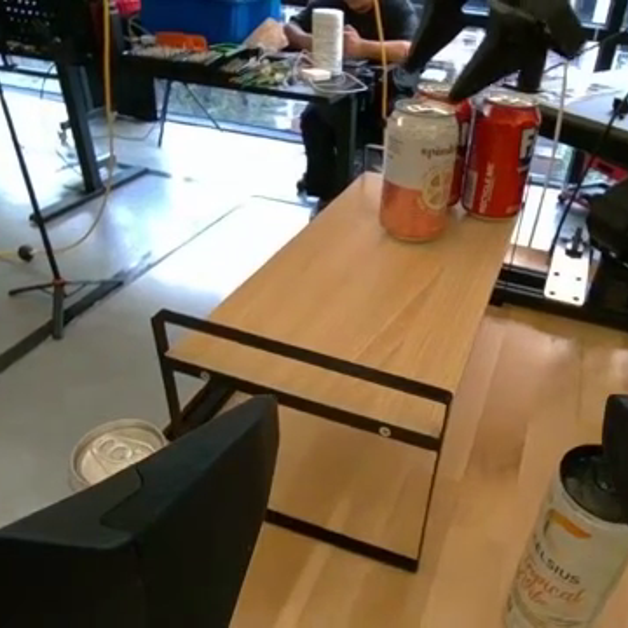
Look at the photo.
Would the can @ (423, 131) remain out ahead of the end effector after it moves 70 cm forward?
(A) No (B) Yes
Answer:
A
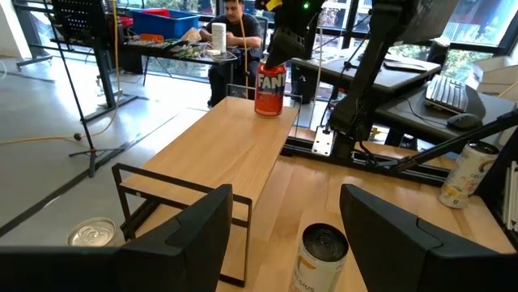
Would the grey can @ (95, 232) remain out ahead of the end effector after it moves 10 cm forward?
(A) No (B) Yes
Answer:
B
